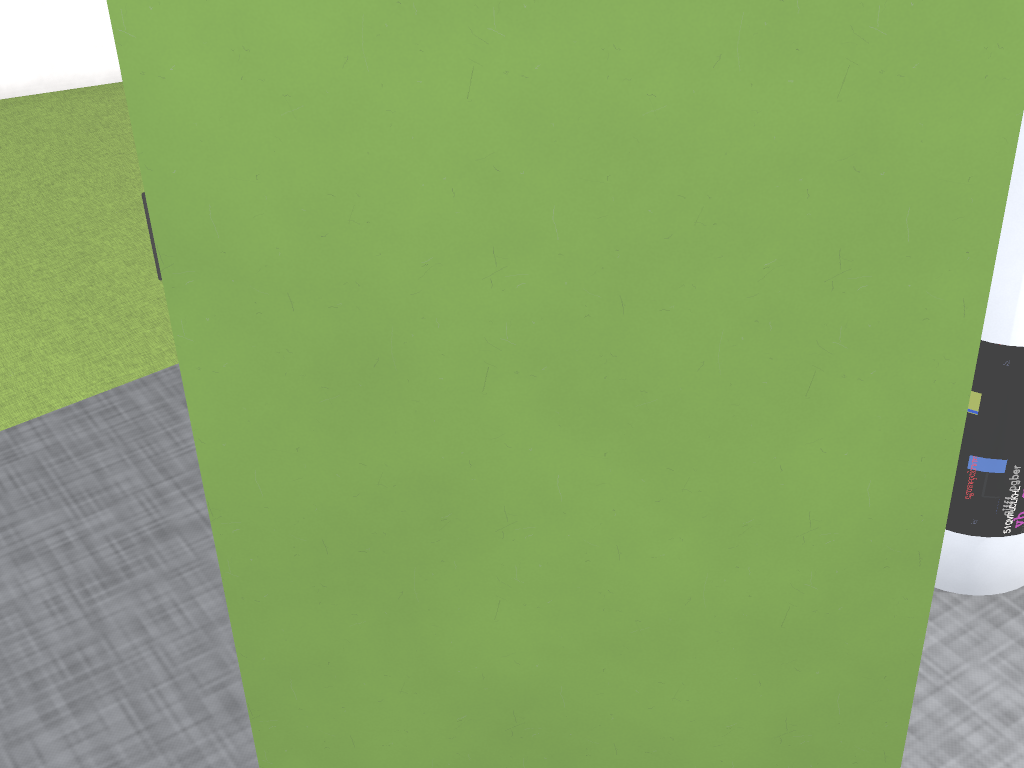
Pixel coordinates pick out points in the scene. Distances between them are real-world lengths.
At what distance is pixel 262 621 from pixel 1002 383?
1.263ft

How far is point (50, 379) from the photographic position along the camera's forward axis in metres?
2.364

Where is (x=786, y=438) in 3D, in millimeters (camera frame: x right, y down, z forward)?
(75, 15, 409)

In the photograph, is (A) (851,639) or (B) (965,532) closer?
(A) (851,639)

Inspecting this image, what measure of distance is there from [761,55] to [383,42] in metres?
0.087

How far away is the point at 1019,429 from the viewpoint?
2.311 feet

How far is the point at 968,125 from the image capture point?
0.351 m

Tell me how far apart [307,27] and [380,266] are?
66 millimetres

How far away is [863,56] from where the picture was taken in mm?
342

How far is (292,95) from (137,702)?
451mm

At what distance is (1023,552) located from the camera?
755mm

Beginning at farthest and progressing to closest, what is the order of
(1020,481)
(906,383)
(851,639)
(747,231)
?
(1020,481)
(851,639)
(906,383)
(747,231)

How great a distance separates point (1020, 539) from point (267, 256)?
495 mm

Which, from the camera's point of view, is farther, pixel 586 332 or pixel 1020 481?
pixel 1020 481

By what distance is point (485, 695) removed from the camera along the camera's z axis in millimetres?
477

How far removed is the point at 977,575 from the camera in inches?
29.93

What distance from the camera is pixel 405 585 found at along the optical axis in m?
0.451

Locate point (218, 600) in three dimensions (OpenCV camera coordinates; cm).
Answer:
(-15.3, 11.3, 78.2)

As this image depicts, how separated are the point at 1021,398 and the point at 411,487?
0.375 metres

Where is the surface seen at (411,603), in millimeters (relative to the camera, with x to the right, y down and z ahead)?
(-30, 66, 455)

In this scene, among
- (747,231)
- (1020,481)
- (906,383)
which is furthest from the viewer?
(1020,481)

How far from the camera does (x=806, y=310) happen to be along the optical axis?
1.259 ft
